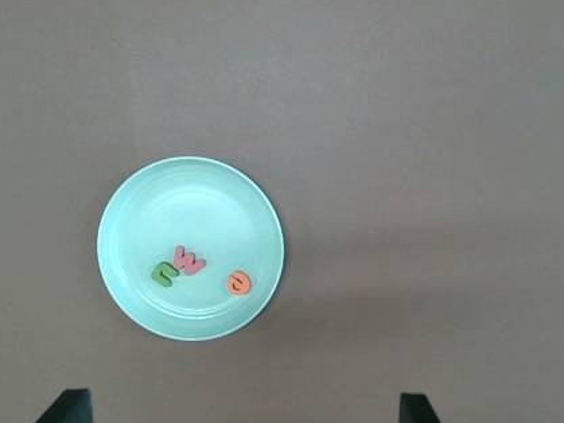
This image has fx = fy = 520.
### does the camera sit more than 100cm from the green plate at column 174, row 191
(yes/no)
No.

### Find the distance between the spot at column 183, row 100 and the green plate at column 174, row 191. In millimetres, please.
About 99mm.

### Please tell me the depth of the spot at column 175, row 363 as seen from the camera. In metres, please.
Its depth is about 0.593m.

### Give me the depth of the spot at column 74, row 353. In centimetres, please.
Around 59.5cm.

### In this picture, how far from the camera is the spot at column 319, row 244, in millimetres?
573mm, roughly.

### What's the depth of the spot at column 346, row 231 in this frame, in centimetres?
I'd estimate 57.1cm.

